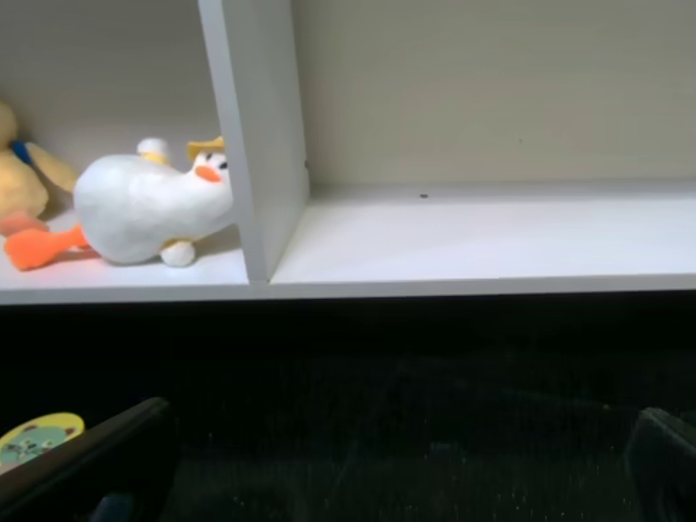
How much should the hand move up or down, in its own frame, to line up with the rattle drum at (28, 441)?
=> Down: 16.9 centimetres.
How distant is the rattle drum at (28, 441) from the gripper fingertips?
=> 32.6 centimetres.
